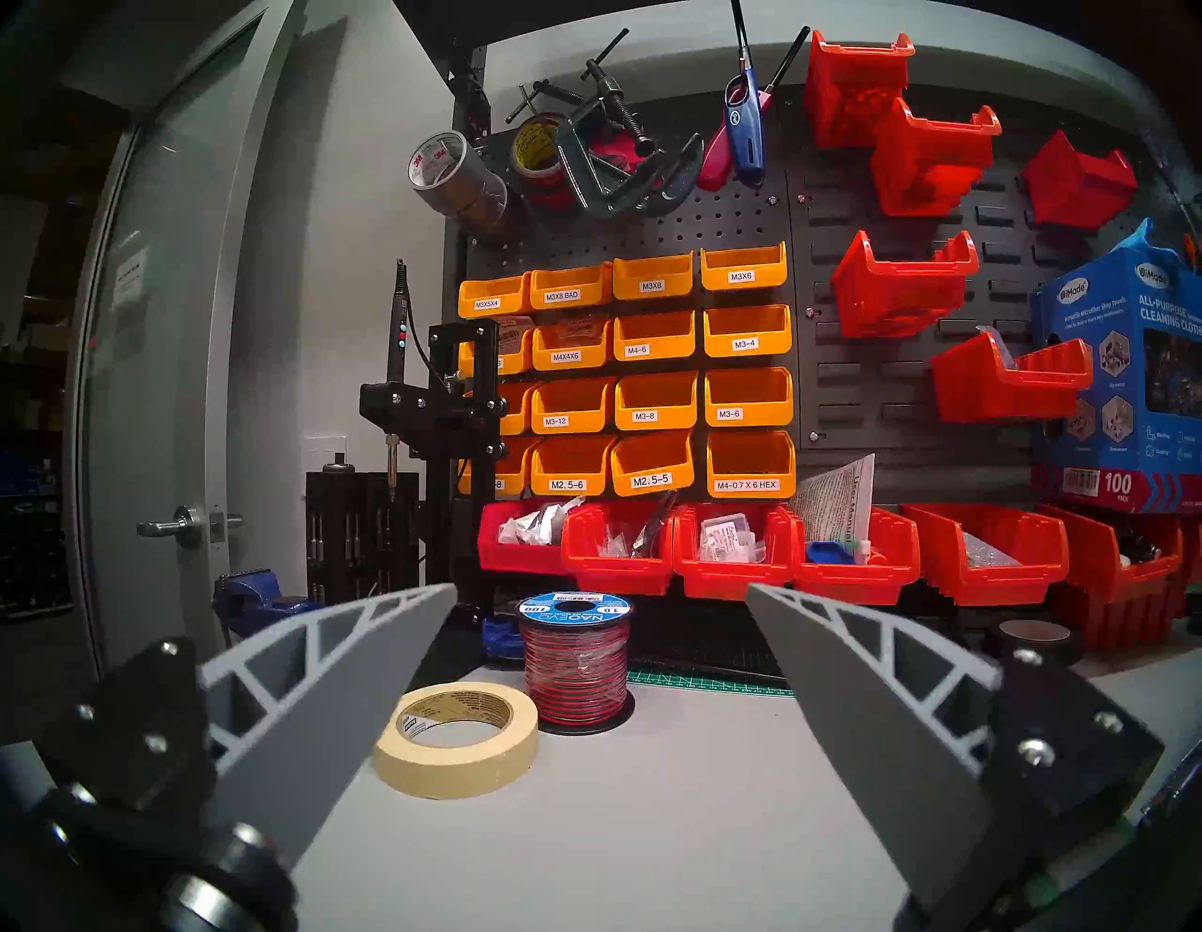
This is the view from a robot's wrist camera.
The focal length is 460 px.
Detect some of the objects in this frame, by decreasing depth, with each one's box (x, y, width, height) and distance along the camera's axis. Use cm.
yellow plastic bin: [531, 377, 85, 58]; 56.1 cm
yellow plastic bin: [530, 434, 87, 63]; 55.0 cm
yellow plastic bin: [615, 372, 83, 59]; 53.2 cm
yellow plastic bin: [613, 310, 83, 51]; 52.3 cm
yellow plastic bin: [704, 367, 91, 60]; 52.3 cm
yellow plastic bin: [611, 430, 83, 67]; 52.1 cm
yellow plastic bin: [703, 304, 89, 53]; 51.0 cm
yellow plastic bin: [707, 430, 89, 68]; 50.8 cm
yellow plastic bin: [612, 250, 81, 51]; 50.2 cm
yellow plastic bin: [701, 241, 86, 50]; 47.2 cm
red plastic bin: [562, 498, 110, 98]; 44.4 cm
red plastic bin: [804, 30, 111, 118]; 40.3 cm
red plastic bin: [672, 501, 129, 100]; 39.9 cm
red plastic bin: [831, 230, 148, 108]; 39.4 cm
red plastic bin: [931, 333, 162, 90]; 39.4 cm
red plastic bin: [871, 97, 130, 120]; 38.7 cm
red plastic bin: [793, 507, 127, 99]; 37.2 cm
red plastic bin: [902, 504, 167, 102]; 34.0 cm
beige masking tape roll: [373, 682, 165, 117]; 24.9 cm

